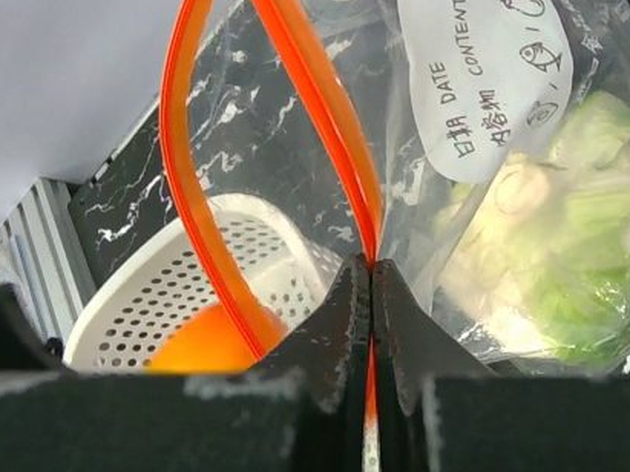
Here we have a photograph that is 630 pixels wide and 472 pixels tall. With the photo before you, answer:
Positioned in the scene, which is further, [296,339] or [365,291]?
[365,291]

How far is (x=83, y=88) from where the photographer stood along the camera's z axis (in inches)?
23.37

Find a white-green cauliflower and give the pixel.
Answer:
(555, 230)

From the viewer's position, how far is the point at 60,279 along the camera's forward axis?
619mm

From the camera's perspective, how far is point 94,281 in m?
0.600

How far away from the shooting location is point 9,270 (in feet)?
2.223

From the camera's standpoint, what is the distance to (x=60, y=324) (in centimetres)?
60.9

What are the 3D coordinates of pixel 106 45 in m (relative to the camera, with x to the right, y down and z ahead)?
(-0.192, -0.177, 0.564)

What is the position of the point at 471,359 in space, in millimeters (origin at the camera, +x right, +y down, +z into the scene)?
(22, 17, 83)

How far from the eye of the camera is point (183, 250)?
0.407 meters

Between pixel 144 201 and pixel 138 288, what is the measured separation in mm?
146

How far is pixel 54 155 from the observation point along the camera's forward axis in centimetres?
65.1

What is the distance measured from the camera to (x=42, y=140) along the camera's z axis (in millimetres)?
626

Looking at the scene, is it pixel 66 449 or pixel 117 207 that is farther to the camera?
pixel 117 207

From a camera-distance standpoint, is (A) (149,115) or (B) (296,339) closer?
(B) (296,339)

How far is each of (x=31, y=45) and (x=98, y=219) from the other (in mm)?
168

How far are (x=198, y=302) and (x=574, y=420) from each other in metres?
0.441

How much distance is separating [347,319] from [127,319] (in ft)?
1.230
